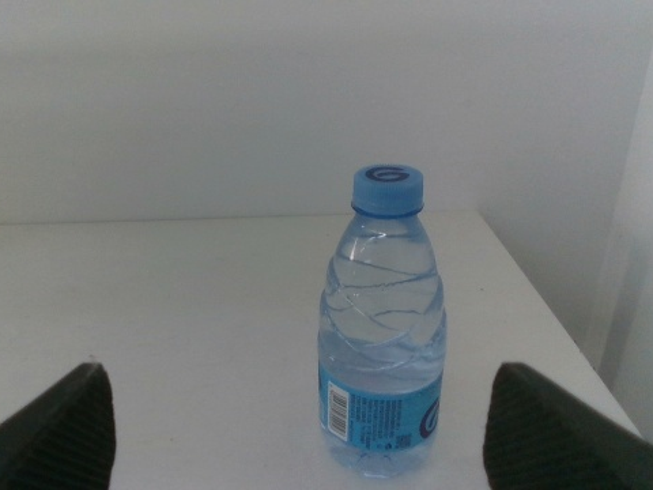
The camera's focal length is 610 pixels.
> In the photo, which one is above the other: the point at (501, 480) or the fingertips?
In the photo, the fingertips are above the point at (501, 480).
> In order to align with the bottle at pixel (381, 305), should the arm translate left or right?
For the bottle at pixel (381, 305), it's right.
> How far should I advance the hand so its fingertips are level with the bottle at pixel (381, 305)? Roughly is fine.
Still 150 mm.
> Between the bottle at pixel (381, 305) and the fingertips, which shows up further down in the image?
In the image, the fingertips appear further down.
